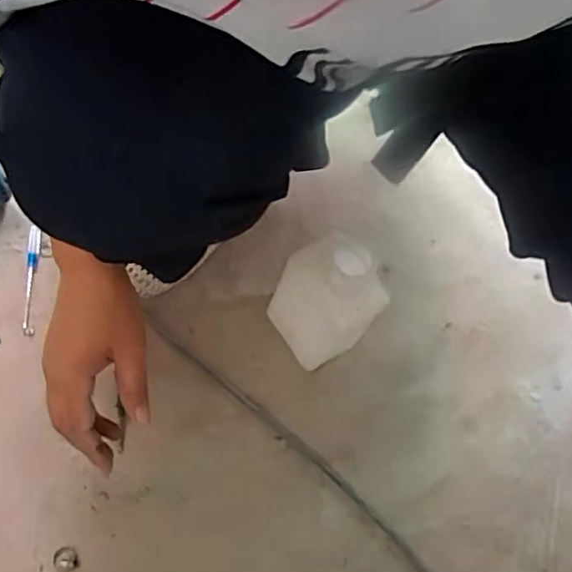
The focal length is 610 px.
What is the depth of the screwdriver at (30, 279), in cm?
63.2
